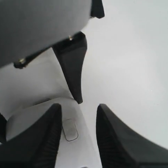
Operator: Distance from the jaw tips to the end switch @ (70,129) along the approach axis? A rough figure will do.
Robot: 3 cm
